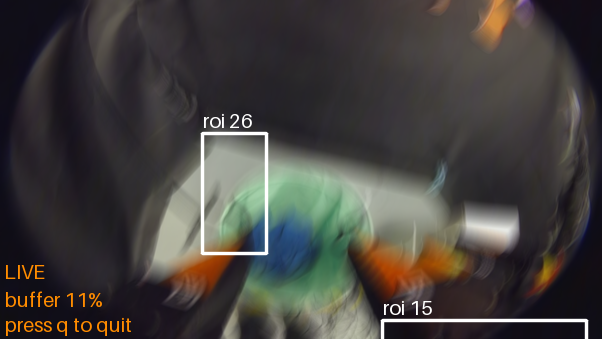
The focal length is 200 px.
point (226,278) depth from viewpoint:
9 cm
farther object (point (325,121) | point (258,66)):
point (325,121)
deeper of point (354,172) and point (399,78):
point (354,172)
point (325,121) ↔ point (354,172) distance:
56 cm
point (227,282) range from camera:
9 cm
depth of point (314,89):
67 cm
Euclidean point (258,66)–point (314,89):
23 cm
